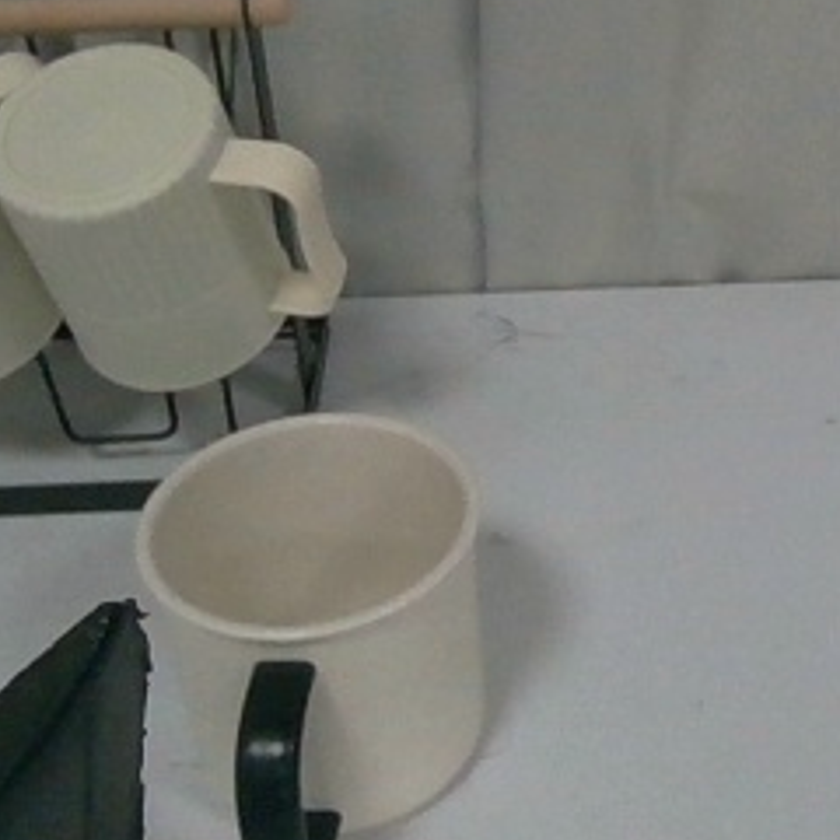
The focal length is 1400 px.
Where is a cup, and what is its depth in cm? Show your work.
Position in the image: (309, 544)
Endpoints: (273, 421), (397, 818)
Apparent span = √((397 - 273)² + (818 - 421)²) = 416 px
Real span ≈ 12.1 cm
Depth = focal length × real span / apparent span = 1400 × 12.1 / 416 = 40.7 cm
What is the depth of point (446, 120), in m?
0.591
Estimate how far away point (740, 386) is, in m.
0.586
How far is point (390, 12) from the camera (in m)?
0.558
